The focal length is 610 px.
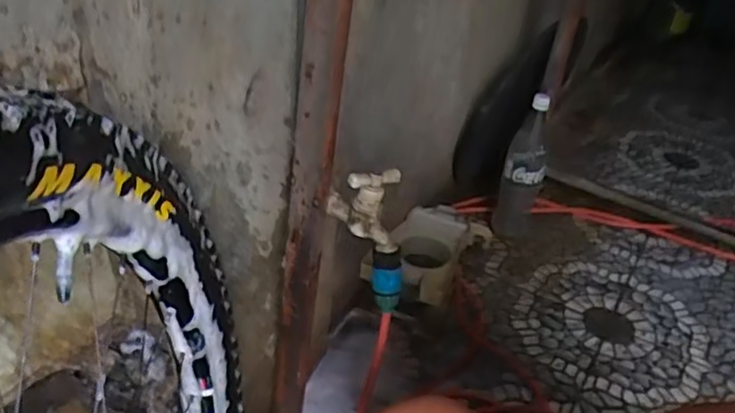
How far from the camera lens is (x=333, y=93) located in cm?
58.6

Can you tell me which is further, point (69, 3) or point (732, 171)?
point (732, 171)

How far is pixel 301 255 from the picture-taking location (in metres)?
0.684

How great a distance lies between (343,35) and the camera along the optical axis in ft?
1.835

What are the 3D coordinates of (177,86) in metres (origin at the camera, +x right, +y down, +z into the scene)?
(-0.157, -0.100, 0.509)

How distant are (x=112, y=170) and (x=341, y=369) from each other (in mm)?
736

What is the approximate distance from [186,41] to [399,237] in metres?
0.776

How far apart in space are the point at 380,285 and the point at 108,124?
39.3 centimetres

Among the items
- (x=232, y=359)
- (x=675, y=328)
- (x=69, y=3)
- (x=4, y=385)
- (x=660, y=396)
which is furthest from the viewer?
(x=675, y=328)

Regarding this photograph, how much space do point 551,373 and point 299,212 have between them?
624 millimetres

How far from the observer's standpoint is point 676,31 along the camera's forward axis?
8.520ft

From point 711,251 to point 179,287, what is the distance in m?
1.266

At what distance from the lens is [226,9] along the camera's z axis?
52.4cm

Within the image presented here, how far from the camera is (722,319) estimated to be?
3.887 feet

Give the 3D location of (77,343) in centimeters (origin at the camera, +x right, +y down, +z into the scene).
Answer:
(-28.8, 13.6, 61.1)

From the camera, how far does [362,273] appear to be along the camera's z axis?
109.5 centimetres

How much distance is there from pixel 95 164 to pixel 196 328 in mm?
260

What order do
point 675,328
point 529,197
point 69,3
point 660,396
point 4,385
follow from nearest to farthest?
point 69,3
point 4,385
point 660,396
point 675,328
point 529,197

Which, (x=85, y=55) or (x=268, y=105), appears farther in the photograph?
(x=268, y=105)

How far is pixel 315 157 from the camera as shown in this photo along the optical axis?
2.033 feet

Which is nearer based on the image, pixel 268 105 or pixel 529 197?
pixel 268 105

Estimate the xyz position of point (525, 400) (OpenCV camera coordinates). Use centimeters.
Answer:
(25.8, 31.8, 100.5)

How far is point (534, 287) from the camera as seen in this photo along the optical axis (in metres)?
1.243
